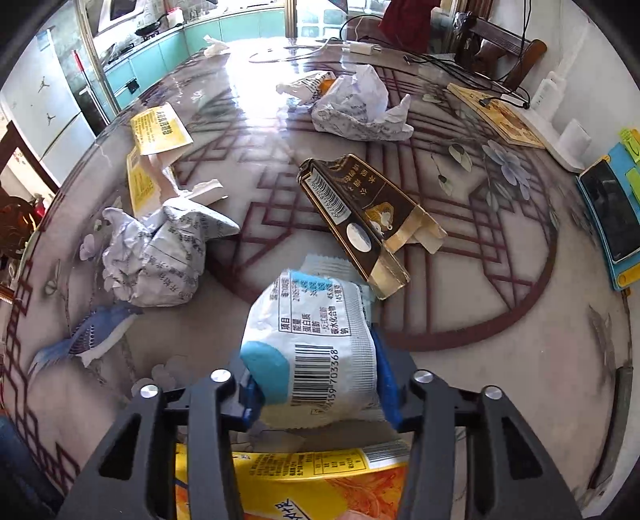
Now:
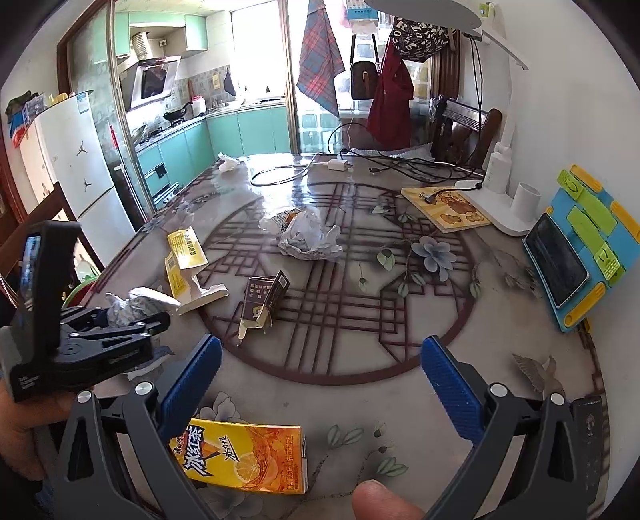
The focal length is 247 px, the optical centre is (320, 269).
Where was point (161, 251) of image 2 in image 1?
[123, 152]
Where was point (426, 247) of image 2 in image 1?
[498, 153]
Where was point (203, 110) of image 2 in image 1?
[180, 21]
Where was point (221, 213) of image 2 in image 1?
[209, 93]
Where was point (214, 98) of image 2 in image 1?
[192, 9]
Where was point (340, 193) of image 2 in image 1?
hidden
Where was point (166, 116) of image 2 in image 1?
[138, 32]
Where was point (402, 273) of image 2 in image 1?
[484, 178]
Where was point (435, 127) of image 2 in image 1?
[459, 39]
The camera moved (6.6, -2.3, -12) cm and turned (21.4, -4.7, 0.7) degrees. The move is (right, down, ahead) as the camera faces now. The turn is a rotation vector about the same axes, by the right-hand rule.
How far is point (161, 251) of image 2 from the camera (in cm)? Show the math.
In image 1: (123, 152)
Lens distortion: too large to triangulate
Depth by eye ~ 38.2 cm
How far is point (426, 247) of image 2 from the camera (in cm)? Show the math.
In image 1: (498, 153)
Lens distortion: too large to triangulate
Depth by eye ~ 34.9 cm
